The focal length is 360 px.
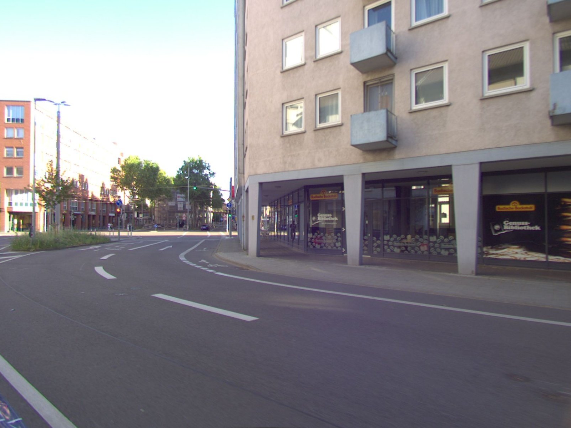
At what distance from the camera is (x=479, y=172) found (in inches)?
437

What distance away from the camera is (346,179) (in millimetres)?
13706

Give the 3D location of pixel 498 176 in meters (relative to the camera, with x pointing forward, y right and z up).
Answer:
(13.41, 7.75, 1.33)

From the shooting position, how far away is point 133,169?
74420 millimetres

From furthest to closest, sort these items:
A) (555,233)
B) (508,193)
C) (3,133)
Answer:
(3,133) → (508,193) → (555,233)

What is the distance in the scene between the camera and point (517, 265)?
12987mm

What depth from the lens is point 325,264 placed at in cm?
1387

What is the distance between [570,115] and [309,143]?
26.9ft

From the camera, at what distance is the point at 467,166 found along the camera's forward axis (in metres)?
11.3

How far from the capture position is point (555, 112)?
927 centimetres

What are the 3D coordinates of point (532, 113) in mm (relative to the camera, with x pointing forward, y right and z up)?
(10345, 6919, 2749)

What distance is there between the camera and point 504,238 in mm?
13291

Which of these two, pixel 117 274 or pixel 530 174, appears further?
pixel 530 174

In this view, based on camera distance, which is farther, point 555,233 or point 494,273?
point 555,233

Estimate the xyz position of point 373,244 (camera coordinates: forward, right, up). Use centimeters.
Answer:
(1624, 392, -133)

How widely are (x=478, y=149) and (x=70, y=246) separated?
81.6ft

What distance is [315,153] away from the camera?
14.5 m

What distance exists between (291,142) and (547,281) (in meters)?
9.83

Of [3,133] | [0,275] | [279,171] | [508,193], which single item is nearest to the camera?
[0,275]

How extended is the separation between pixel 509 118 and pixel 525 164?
276cm

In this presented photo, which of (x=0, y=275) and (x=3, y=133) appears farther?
(x=3, y=133)

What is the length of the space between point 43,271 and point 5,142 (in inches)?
2505

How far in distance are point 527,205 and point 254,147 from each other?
10.8 meters
